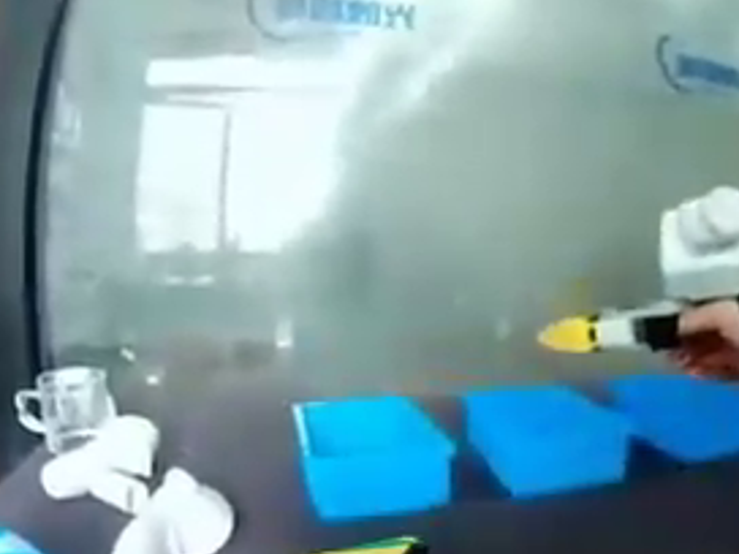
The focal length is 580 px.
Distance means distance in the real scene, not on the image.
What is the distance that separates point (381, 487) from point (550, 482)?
5.55 inches

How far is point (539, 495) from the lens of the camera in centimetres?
43.7

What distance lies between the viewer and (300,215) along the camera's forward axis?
754 mm

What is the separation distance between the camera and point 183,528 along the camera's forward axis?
1.188 ft

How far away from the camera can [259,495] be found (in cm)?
47.4

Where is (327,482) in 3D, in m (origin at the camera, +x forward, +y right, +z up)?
(0.415, -0.039, -0.149)

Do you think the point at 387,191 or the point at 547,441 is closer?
the point at 547,441

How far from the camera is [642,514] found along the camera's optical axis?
37.7 centimetres

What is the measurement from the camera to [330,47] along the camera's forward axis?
0.739 m

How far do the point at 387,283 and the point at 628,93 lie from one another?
478 mm

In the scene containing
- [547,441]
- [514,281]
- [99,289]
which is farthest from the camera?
[514,281]

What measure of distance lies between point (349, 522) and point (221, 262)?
0.422 meters

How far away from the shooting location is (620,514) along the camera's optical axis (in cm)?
38.2

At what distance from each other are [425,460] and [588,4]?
72.9cm

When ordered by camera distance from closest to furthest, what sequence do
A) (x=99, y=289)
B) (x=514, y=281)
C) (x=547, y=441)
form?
(x=547, y=441) → (x=99, y=289) → (x=514, y=281)

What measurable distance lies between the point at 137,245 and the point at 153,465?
0.313 meters

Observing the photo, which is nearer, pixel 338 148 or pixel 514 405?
pixel 514 405

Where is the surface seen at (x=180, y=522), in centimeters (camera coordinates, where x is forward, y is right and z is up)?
(36.4, -14.4, -16.1)

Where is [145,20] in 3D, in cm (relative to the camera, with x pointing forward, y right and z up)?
(69.8, -33.6, 33.7)

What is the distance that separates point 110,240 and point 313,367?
33.0 cm

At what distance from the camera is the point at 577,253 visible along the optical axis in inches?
32.14

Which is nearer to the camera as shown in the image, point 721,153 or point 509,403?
point 509,403

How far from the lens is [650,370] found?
854mm
